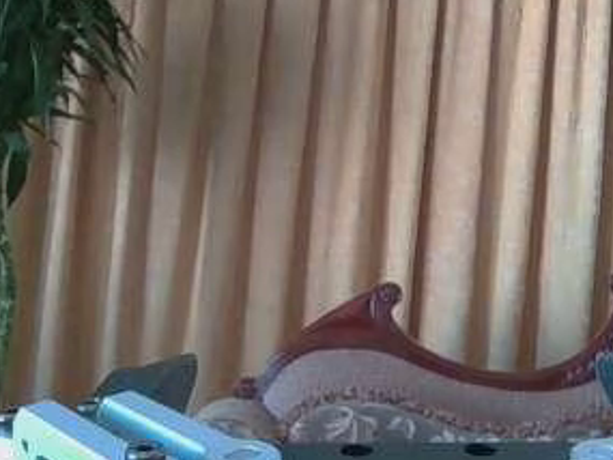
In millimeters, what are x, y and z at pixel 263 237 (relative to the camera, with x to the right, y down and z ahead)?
(-130, 20, 2647)

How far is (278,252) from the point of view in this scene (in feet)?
8.655

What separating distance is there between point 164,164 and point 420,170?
2.608 feet

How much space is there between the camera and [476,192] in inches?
99.92

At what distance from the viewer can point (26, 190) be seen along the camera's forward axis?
8.837ft

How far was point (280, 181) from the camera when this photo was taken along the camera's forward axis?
2.633 m

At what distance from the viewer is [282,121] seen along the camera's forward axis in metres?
2.626

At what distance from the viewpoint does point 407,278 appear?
257.0 cm

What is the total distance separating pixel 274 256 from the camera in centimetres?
264.0

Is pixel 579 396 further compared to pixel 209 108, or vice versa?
pixel 209 108

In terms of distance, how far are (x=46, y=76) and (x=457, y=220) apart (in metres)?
1.254

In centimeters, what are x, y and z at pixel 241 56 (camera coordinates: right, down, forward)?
(-20.0, -54.2, 263.2)

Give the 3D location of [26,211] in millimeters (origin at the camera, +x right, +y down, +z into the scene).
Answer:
(-870, -61, 2697)

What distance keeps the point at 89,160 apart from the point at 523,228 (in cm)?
136.1

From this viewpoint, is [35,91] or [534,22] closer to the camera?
[35,91]

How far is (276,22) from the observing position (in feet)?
8.595

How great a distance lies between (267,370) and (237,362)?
0.633 meters

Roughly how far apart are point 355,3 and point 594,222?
988 millimetres

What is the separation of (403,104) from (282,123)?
378 mm

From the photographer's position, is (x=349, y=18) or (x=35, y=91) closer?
(x=35, y=91)

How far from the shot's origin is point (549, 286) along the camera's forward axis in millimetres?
2523
